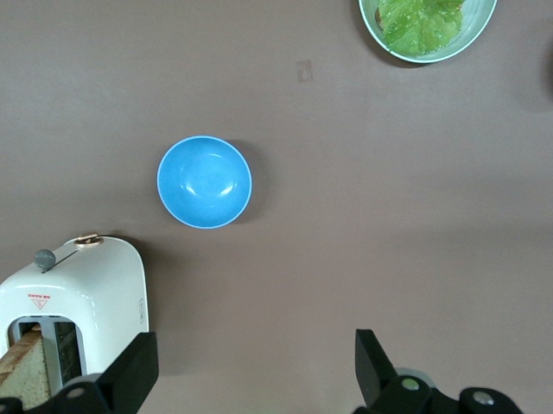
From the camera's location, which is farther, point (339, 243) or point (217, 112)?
point (339, 243)

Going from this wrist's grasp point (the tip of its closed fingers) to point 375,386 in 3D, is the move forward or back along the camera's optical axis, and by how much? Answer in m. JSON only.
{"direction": "back", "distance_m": 0.048}

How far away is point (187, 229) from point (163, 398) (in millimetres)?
334

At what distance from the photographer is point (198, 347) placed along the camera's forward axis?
600mm

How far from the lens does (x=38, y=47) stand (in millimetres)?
481

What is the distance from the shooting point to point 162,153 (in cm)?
52.3

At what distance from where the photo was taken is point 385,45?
47.5 cm

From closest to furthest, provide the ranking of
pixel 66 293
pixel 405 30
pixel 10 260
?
pixel 66 293 → pixel 405 30 → pixel 10 260

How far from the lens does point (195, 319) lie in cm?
58.8

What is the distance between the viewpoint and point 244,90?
50.5 centimetres

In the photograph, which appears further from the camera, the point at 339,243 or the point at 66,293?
the point at 339,243

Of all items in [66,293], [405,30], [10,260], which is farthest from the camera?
[10,260]

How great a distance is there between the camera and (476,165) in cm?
54.1

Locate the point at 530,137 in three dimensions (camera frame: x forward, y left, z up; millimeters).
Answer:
(534, -404, 118)

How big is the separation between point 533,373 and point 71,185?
0.896 meters

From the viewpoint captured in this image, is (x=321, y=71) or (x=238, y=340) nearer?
(x=321, y=71)

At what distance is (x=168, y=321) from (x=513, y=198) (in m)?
0.627

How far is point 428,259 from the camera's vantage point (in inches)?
22.67

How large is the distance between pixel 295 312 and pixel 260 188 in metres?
0.229

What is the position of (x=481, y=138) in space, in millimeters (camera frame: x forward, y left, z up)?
(532, -324, 116)

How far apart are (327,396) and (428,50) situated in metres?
0.618

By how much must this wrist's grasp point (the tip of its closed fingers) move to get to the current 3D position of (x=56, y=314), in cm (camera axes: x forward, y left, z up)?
(23.7, 25.9, -6.3)

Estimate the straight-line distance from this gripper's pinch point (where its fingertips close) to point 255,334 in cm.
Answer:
46.3

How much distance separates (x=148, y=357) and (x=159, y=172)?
37.3 centimetres

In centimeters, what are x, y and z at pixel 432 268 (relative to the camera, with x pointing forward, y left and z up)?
(58.0, -26.7, -10.1)

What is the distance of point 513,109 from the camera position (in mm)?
524

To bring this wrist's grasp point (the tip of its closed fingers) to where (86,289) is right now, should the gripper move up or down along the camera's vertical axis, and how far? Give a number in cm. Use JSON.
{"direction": "down", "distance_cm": 3.4}
